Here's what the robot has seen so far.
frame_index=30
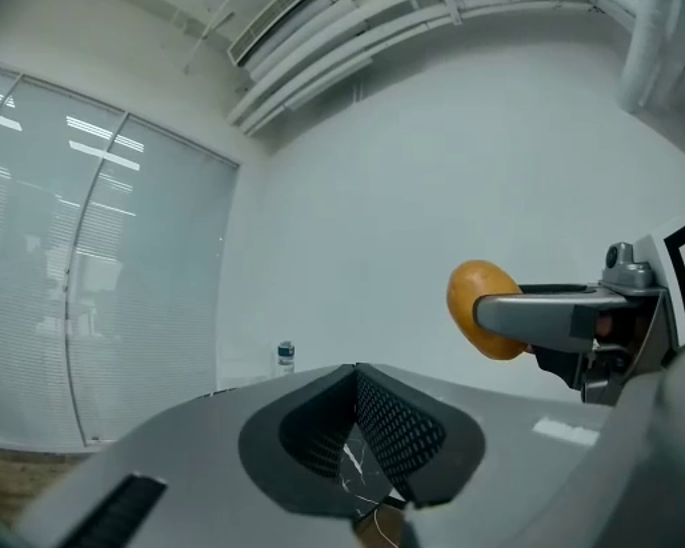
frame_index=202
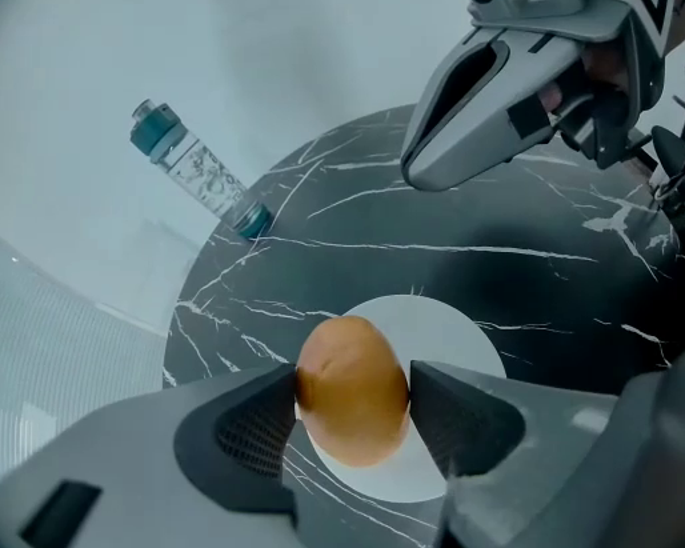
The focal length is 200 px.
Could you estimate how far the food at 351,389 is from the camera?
7.9 cm
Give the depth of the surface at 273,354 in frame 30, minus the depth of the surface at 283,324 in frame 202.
115.8 cm
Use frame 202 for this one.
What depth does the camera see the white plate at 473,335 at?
12.2 cm
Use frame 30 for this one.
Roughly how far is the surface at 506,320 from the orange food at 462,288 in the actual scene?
4.6 cm
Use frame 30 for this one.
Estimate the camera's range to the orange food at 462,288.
14.5 cm
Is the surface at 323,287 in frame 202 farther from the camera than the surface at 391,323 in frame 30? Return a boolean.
false
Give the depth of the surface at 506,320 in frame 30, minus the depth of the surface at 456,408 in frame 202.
5.1 cm
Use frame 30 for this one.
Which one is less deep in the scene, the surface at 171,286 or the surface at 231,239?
the surface at 171,286
